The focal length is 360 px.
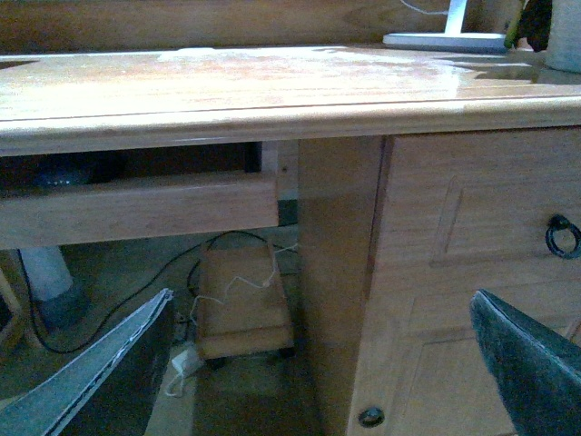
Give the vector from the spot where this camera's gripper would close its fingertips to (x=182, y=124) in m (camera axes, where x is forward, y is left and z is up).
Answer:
(0.170, 0.089, 0.095)

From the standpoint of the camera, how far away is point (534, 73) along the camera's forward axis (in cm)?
43.8

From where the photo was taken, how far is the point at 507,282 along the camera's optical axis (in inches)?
17.26

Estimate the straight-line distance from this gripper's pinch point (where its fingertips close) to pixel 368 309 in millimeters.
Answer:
354

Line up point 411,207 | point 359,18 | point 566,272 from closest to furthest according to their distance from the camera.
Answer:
point 411,207
point 566,272
point 359,18

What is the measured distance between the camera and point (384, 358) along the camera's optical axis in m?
0.492

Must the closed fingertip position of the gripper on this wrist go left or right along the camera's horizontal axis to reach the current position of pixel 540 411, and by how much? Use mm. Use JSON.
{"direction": "right", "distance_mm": 46}

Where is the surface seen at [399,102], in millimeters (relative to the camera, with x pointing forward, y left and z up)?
(307, -93, 102)

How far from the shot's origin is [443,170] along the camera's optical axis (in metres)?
0.341

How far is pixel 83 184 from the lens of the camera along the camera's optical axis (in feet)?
0.983

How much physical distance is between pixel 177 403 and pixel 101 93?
0.842m

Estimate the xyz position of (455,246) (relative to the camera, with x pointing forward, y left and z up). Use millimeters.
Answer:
(395, -181, -27)

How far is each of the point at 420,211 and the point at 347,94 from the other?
0.136 m

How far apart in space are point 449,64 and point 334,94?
0.933 ft

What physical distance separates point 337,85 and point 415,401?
1.595ft

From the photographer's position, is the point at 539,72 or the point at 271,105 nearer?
the point at 271,105

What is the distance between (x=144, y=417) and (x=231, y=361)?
1.036 meters

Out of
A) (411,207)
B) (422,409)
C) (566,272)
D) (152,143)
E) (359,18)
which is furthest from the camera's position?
(359,18)

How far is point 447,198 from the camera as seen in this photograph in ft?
1.179

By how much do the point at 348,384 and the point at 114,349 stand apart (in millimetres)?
547

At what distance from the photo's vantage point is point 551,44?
0.466 m

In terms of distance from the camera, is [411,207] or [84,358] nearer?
[84,358]

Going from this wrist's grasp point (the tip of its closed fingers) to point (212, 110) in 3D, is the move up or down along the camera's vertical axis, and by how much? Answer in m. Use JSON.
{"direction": "up", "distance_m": 0.109}

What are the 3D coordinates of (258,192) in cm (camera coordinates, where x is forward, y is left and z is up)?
(31.9, 2.9, 2.6)

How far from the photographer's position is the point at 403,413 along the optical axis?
1.889ft

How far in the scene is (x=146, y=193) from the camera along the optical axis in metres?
0.301

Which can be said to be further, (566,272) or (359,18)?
(359,18)
